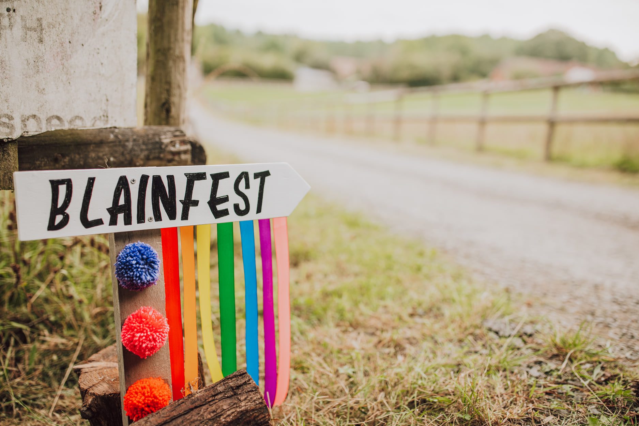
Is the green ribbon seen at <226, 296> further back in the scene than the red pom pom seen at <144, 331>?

Yes.

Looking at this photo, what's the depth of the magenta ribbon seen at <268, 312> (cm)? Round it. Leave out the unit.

81

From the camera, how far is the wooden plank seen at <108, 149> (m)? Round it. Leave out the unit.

0.84

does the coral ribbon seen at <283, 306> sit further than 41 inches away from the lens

No.

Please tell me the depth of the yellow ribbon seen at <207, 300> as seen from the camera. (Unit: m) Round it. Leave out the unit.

0.77

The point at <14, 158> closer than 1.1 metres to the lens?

Yes.

